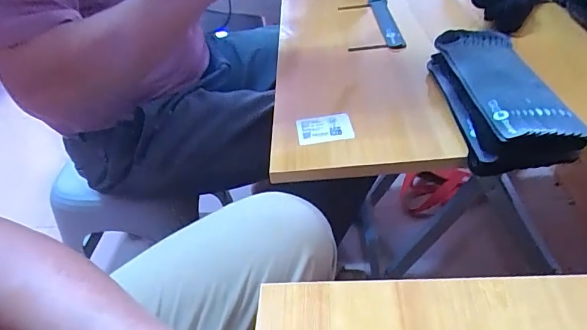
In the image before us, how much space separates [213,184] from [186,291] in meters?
0.317

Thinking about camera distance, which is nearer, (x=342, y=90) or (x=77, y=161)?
(x=77, y=161)

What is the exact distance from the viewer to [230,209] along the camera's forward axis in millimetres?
412

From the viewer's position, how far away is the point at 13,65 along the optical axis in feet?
1.515

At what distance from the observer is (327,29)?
84.7cm

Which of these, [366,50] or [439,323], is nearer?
[439,323]

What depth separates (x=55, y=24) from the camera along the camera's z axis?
45.3cm

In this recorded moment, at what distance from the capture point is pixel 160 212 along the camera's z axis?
0.734 metres

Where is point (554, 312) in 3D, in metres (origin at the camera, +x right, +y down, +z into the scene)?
(0.171, 0.097, 0.291)

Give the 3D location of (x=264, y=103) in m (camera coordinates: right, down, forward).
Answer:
(-0.044, -0.091, 0.652)

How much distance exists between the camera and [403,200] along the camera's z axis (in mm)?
1105

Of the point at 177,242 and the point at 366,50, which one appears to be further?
the point at 366,50

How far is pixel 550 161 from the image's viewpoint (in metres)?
0.409

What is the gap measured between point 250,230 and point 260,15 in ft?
3.938

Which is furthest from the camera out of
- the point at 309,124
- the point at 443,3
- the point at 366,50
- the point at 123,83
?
the point at 443,3

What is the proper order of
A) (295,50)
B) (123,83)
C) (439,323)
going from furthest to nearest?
(295,50), (123,83), (439,323)

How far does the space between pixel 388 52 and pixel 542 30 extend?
219 millimetres

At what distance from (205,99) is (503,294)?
0.487 meters

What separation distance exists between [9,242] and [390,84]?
22.75 inches

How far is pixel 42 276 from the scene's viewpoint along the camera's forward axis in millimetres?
275

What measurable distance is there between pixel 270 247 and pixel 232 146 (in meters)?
0.300

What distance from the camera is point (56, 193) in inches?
29.77

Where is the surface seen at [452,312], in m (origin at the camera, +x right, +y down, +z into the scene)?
(0.108, 0.101, 0.300)
